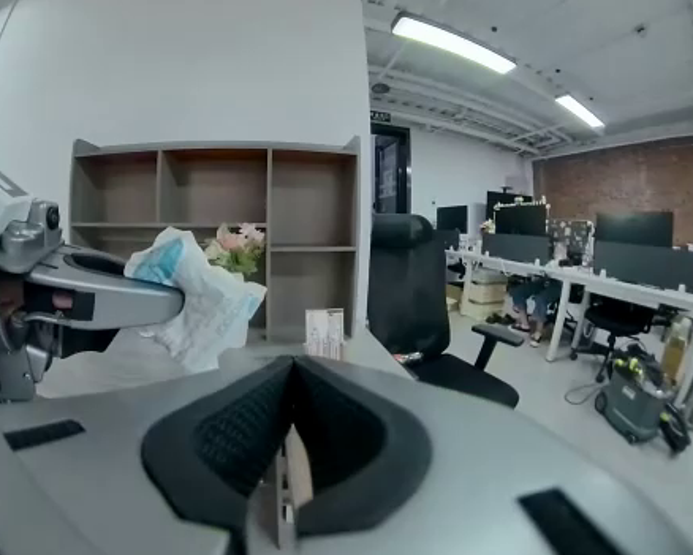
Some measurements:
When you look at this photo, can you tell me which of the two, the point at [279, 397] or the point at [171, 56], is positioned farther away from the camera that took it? Probably the point at [171, 56].
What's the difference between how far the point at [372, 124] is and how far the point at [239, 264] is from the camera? 116.0 inches.
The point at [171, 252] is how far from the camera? Depth: 5.1 inches.
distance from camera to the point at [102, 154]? Roughly 15.0 inches from the viewpoint.
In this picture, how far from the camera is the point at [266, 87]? Estimated at 23.5 inches.
